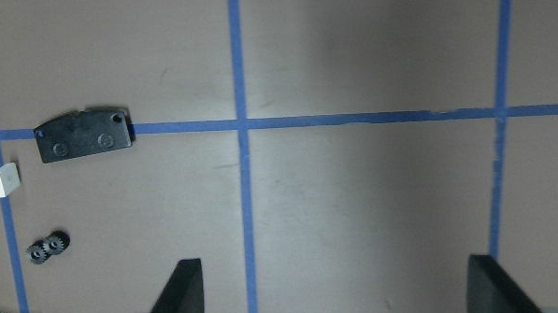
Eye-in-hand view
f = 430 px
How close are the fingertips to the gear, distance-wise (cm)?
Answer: 35.7
